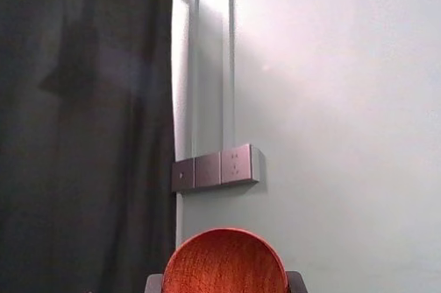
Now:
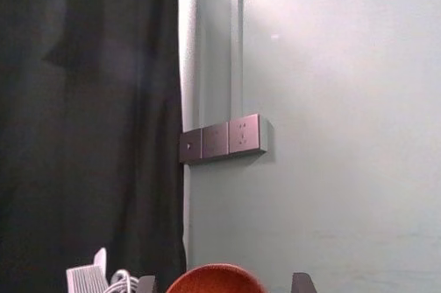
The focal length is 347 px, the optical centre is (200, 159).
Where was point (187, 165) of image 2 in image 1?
[179, 194]
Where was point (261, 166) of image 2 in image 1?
[254, 196]
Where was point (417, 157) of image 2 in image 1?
[408, 190]
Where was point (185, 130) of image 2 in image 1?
[177, 160]
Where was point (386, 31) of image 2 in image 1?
[373, 65]
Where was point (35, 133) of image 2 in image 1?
[26, 163]
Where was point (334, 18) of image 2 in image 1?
[323, 52]
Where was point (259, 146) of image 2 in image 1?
[251, 176]
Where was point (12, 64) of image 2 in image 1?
[6, 94]
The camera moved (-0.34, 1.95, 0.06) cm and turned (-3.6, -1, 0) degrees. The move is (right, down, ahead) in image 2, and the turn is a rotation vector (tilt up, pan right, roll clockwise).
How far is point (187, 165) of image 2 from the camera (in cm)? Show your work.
Match in image 1: (179, 194)
Lens distortion: small
Corrected for the turn = (179, 194) rotated by (3.6, 1, 0) degrees = (185, 172)
Disparity in y = 172 - 165 = 7 px, too small to triangulate
Depth ~ 96.3 cm
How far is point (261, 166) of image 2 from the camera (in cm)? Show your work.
Match in image 1: (254, 196)
Lens distortion: small
Corrected for the turn = (254, 196) rotated by (3.6, 1, 0) degrees = (260, 174)
Disparity in y = 174 - 166 = 8 px, too small to triangulate
Depth ~ 81.1 cm
